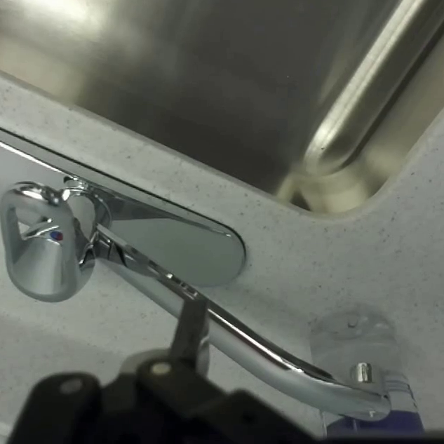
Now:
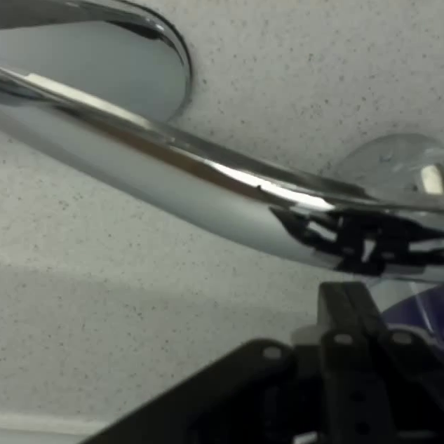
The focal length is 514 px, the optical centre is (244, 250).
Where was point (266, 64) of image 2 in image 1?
[288, 262]
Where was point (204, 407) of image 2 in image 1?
on the gripper
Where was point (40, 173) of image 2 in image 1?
[136, 296]
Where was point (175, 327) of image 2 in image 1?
hidden
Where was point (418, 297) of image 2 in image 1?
[355, 418]
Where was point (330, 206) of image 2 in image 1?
[312, 378]
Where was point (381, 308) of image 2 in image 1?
[333, 421]
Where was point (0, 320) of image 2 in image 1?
hidden
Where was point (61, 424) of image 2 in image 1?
out of view
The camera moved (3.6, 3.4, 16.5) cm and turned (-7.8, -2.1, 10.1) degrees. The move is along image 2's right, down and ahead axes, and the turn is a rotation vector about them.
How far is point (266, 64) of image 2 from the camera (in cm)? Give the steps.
Same point in image 1: (288, 262)
Lens distortion: small
Without the rotation = (288, 262) rotated by (7.8, 2.1, -10.1) degrees = (303, 182)
Shift in y = 182 - 64 = 118 px
Pixels from centre = 182 - 250 = -68 px
Depth = (focal length * move down - pixels from centre * move ahead) / shift = (514 * 3.4 - (-68) * 16.5) / 118 = (1747.6 - (-1122)) / 118 = 2869.6 / 118 = 24.3 cm
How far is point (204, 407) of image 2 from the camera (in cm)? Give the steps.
Same point in image 1: it moves with the camera, so can't triangulate
Depth by eye: about 10.1 cm
